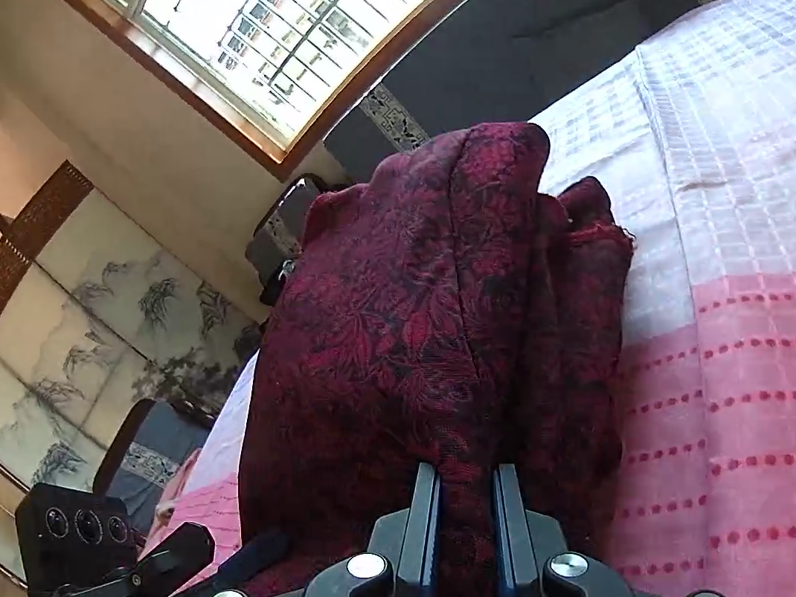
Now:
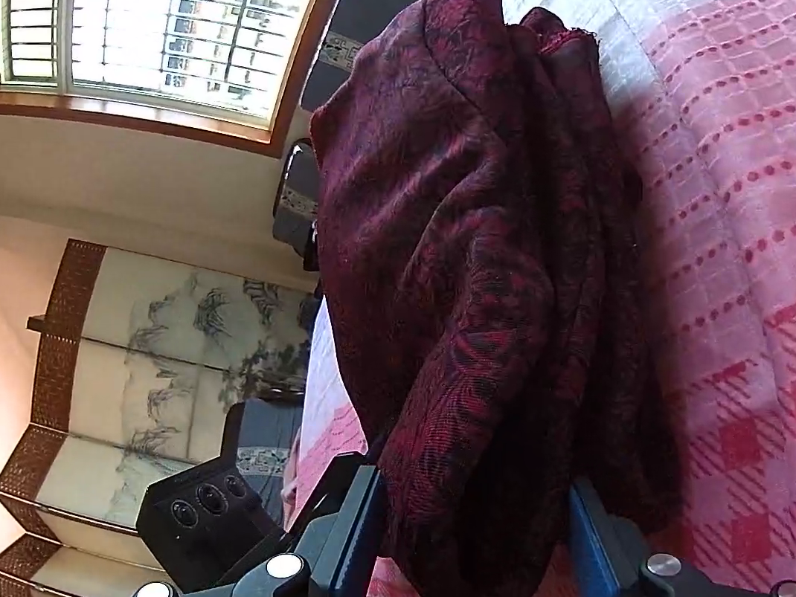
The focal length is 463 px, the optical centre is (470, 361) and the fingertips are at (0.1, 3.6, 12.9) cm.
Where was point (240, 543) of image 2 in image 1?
[92, 569]
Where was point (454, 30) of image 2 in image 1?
[480, 188]
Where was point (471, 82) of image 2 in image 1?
[471, 277]
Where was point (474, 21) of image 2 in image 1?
[504, 186]
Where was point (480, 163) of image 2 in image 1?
[437, 373]
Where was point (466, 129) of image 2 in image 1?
[438, 321]
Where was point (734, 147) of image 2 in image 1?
[747, 489]
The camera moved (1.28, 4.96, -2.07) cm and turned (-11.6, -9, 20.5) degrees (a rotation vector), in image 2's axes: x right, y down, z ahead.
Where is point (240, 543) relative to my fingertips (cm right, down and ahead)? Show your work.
Same point in image 1: (92, 569)
Lens distortion: too large to triangulate
Depth by eye ≈ 22.0 cm
Right of the camera ≈ -12.8 cm
Down from the camera ≈ 10.1 cm
From the fingertips = (right, down, depth) − fingertips = (-12.8, 10.1, 22.0) − (0.1, 3.6, 12.9) = (-12.9, 6.5, 9.1) cm
Between the fingers? no
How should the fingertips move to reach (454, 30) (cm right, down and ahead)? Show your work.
Same point in image 1: (480, 188)
Lens distortion: too large to triangulate
Depth by eye ≈ 15.0 cm
Right of the camera ≈ -0.6 cm
Down from the camera ≈ -13.2 cm
From the fingertips = (right, down, depth) − fingertips = (-0.6, -13.2, 15.0) − (0.1, 3.6, 12.9) = (-0.7, -16.8, 2.1) cm
Between the fingers? no
